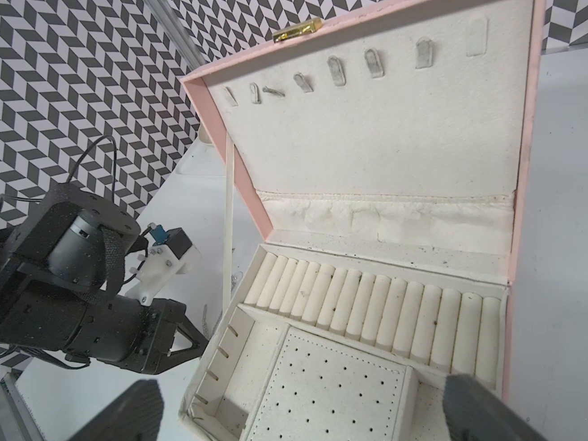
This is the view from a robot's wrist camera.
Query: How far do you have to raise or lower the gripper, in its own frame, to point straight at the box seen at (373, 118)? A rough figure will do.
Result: up: 0.05 meters
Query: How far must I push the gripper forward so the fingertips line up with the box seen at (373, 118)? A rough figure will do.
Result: 0.15 meters
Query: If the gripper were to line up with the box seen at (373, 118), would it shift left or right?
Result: right
